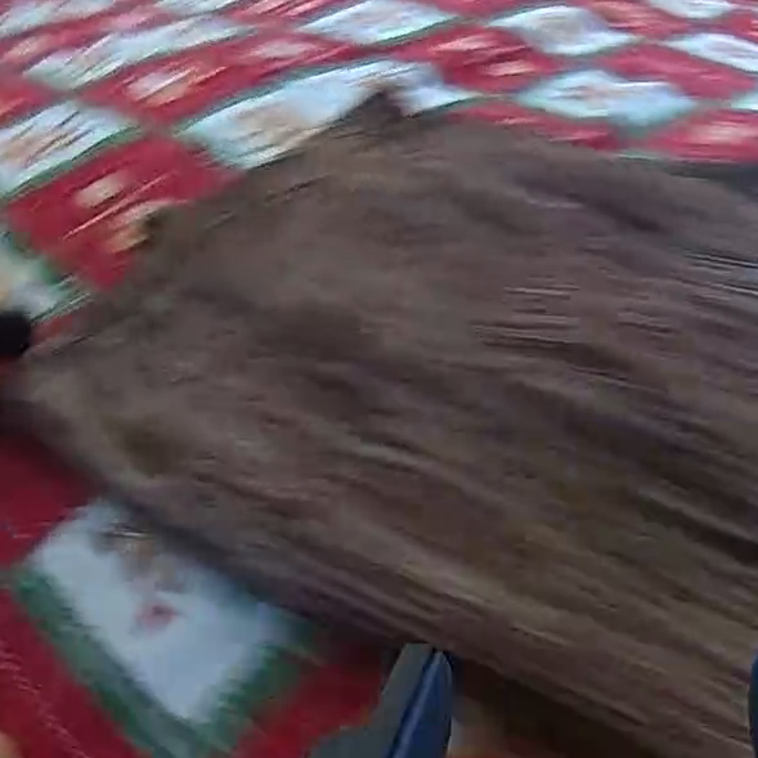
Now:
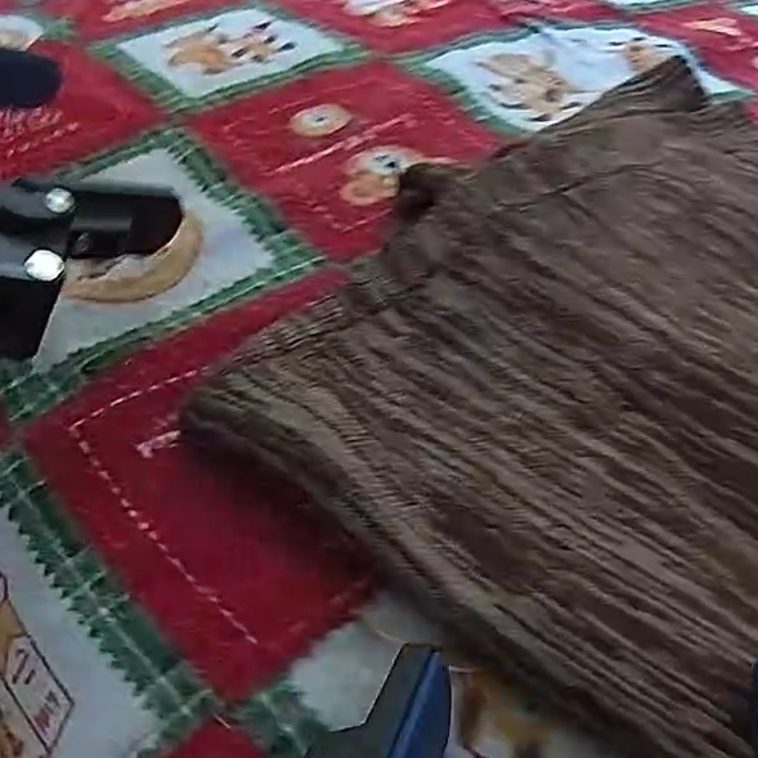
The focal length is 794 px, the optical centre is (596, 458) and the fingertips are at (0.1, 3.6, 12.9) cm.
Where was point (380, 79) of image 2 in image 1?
[152, 147]
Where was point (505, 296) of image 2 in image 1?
[201, 292]
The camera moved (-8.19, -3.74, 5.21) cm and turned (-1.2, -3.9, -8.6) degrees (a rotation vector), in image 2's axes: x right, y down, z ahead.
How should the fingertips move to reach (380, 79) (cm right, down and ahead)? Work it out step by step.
Same point in image 1: (152, 147)
Lens distortion: too large to triangulate
Depth ≈ 26.6 cm
Right of the camera ≈ -8.1 cm
Down from the camera ≈ -14.3 cm
From the fingertips = (right, down, depth) - fingertips = (-8.1, -14.3, 26.6) - (0.1, 3.6, 12.9) = (-8.2, -17.9, 13.7) cm
Between the fingers? no
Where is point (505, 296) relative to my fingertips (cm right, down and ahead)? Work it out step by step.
Same point in image 1: (201, 292)
Lens distortion: too large to triangulate
Depth ≈ 18.6 cm
Right of the camera = (x - centre x) * depth / focal length = (505 - 596) * 18.6 / 794 = -2.1 cm
Down from the camera = (y - centre y) * depth / focal length = (296 - 458) * 18.6 / 794 = -3.8 cm
From the fingertips = (right, down, depth) - fingertips = (-2.1, -3.8, 18.6) - (0.1, 3.6, 12.9) = (-2.2, -7.4, 5.7) cm
Between the fingers? no
